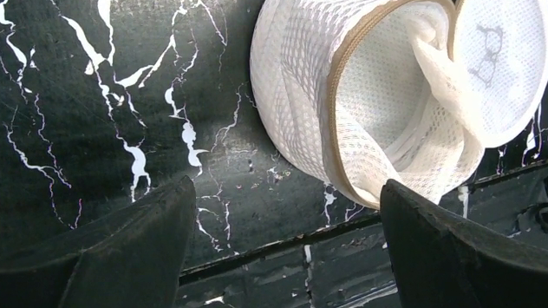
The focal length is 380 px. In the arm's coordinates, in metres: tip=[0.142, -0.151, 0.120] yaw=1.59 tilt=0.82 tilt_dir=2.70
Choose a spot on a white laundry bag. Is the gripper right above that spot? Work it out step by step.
White laundry bag: pixel (400, 77)
Going straight down, the gripper lands at: (217, 143)
Offset right in the image ~ 0.146 m
Offset up in the image ~ 0.043 m
Image right, in the arm's axes = (cos(yaw), sin(yaw)) = (cos(1.59), sin(1.59)) = (-0.019, 1.000)
Image up, in the arm's axes = (-sin(yaw), cos(yaw)) = (-1.000, -0.019)
Move = offset right * image right + offset up * image up = 0.146 * (-0.019, 1.000) + 0.043 * (-1.000, -0.019) = (-0.046, 0.145) m
Goal = tip + move = (0.142, -0.151) + (-0.046, 0.145) = (0.096, -0.006) m
Distance to move = sqrt((-0.046)**2 + 0.145**2) = 0.152 m
Lined up (within 0.02 m)? 0.152 >= 0.02, so no
